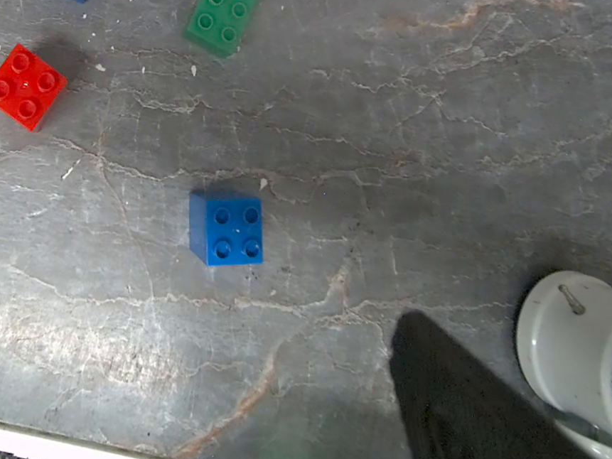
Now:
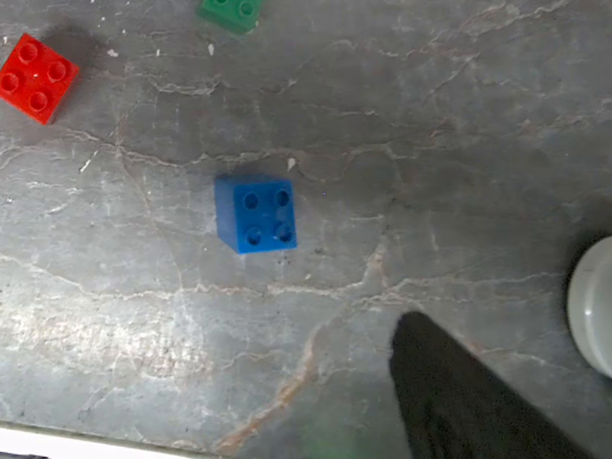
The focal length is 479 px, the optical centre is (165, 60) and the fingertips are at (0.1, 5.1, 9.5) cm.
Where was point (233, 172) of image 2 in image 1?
[207, 188]
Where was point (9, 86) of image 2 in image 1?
[0, 93]
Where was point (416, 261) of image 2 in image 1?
[377, 284]
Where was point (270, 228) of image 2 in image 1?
[239, 243]
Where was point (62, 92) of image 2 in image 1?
[50, 102]
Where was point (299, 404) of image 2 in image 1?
[258, 416]
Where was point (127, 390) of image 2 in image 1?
[94, 392]
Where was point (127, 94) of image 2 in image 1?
[111, 107]
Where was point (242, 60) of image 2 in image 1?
[223, 82]
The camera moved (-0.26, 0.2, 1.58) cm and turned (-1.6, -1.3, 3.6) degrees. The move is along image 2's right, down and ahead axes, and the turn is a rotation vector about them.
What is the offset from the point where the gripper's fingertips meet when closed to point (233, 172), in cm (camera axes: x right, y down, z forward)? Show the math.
In image 1: (207, 188)
Lens distortion: small
Corrected for the turn = (207, 188) rotated by (1.6, 1.3, -3.6) degrees = (225, 171)
Shift in x = 225 - 233 = -8 px, too small to triangulate
Depth ≈ 28.1 cm
Right of the camera ≈ 4.0 cm
Down from the camera ≈ 6.1 cm
Offset = (right, down, depth) - fingertips = (4.0, 6.1, 28.1) - (0.1, 5.1, 9.5) = (3.9, 1.0, 18.6) cm
Between the fingers? no
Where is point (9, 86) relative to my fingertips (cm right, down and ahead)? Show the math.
In image 1: (0, 93)
Lens distortion: small
Corrected for the turn = (0, 93) rotated by (1.6, 1.3, -3.6) degrees = (14, 89)
Shift in x = 14 - 9 = 5 px, too small to triangulate
Depth ≈ 23.4 cm
Right of the camera = (x - centre x) * depth / focal length = (9 - 165) * 23.4 / 479 = -7.6 cm
Down from the camera = (y - centre y) * depth / focal length = (86 - 60) * 23.4 / 479 = 1.3 cm
Offset = (right, down, depth) - fingertips = (-7.6, 1.3, 23.4) - (0.1, 5.1, 9.5) = (-7.7, -3.8, 13.9) cm
Between the fingers? no
